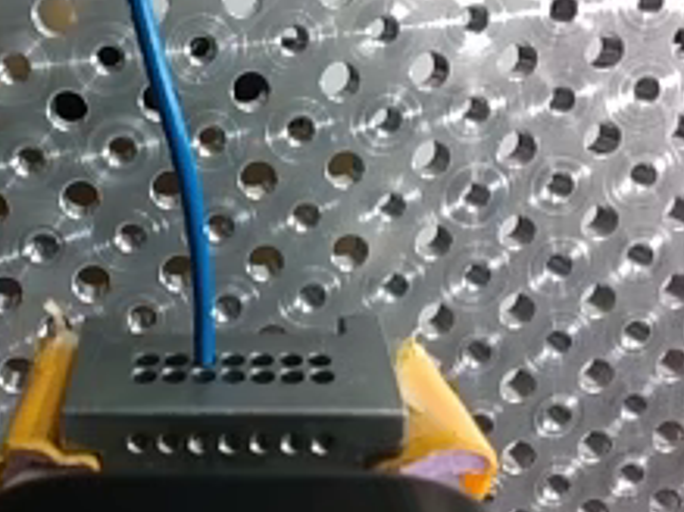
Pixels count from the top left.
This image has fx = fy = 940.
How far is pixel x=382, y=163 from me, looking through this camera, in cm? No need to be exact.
22cm
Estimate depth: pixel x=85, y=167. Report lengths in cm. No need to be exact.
20cm
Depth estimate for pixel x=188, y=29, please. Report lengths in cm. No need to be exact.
20cm
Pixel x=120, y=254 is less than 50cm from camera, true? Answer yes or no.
yes
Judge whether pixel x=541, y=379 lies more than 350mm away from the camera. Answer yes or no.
no
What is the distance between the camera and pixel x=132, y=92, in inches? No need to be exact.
8in
